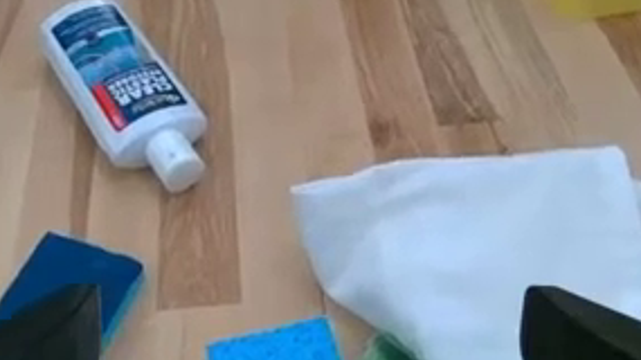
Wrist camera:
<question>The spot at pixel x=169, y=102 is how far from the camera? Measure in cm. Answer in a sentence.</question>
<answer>I'd say 45.1 cm.</answer>
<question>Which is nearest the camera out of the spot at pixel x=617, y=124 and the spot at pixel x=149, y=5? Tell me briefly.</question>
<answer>Closer: the spot at pixel x=617, y=124</answer>
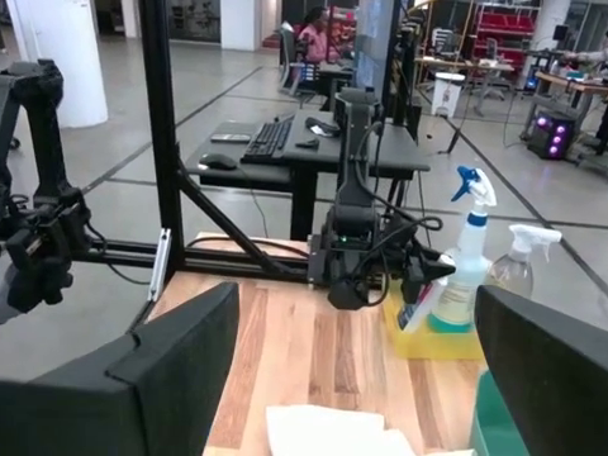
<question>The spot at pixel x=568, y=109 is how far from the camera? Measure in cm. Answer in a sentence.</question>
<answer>I'd say 497.7 cm.</answer>
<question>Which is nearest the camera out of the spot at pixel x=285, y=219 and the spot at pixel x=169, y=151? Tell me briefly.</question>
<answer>Closer: the spot at pixel x=169, y=151</answer>
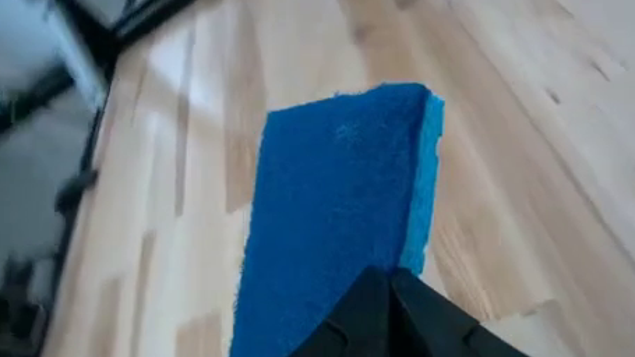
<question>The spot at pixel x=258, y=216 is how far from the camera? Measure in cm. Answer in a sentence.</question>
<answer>I'd say 13.8 cm.</answer>
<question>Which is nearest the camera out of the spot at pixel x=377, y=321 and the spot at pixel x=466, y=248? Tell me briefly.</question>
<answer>Closer: the spot at pixel x=377, y=321</answer>
